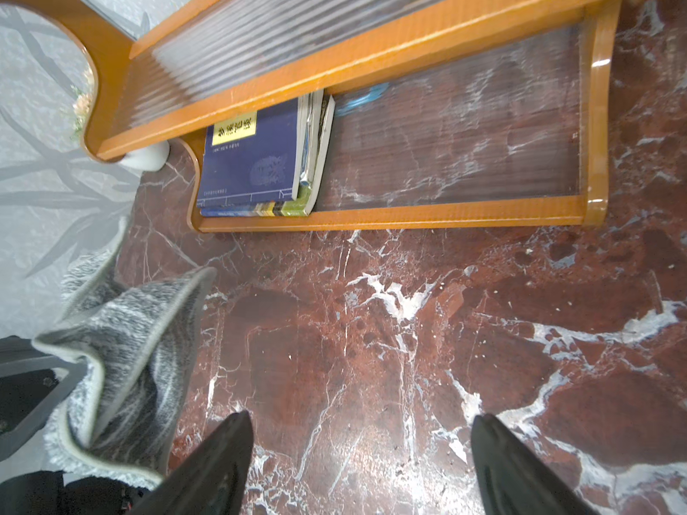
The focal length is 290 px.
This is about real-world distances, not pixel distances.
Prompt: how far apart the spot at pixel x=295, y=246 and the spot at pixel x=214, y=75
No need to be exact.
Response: around 0.19 metres

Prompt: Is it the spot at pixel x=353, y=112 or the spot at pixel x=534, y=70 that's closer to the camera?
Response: the spot at pixel x=534, y=70

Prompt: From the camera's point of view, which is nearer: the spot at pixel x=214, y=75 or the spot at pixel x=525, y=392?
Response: the spot at pixel x=525, y=392

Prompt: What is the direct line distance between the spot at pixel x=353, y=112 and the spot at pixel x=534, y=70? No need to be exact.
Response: around 0.20 metres

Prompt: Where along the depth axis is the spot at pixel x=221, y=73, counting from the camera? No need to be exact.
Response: around 0.25 metres

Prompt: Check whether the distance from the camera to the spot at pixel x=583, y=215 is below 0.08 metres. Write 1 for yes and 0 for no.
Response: 0

